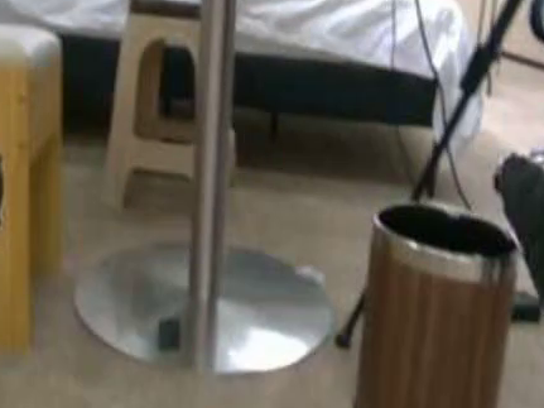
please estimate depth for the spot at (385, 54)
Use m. ~2.731 metres
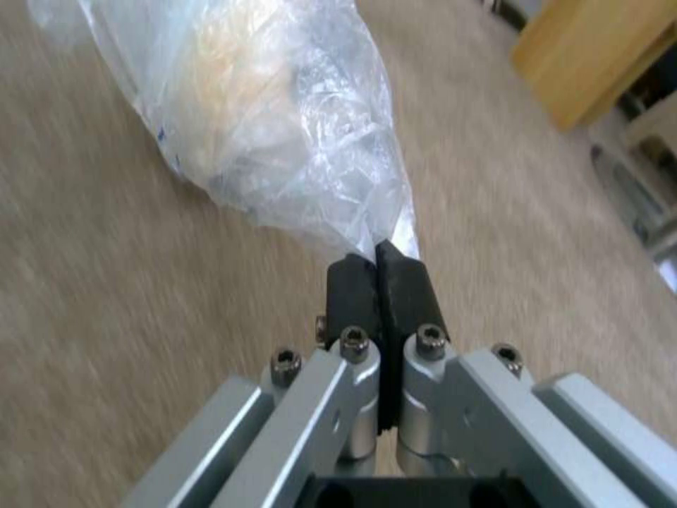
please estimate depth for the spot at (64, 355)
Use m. ~0.182 metres
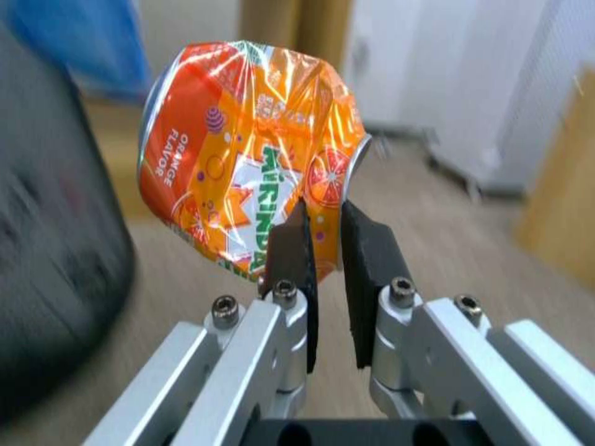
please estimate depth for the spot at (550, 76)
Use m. ~1.177 metres
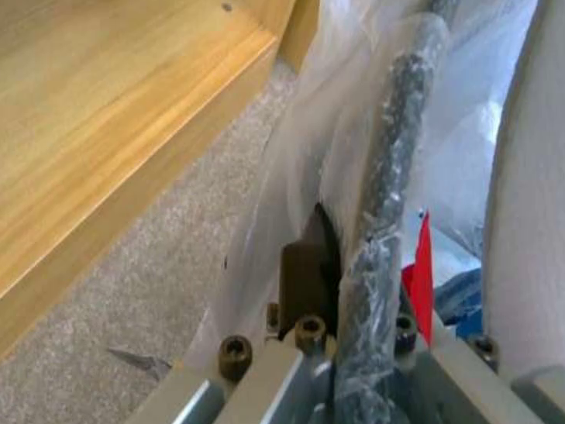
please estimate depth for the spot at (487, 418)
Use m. ~0.074 metres
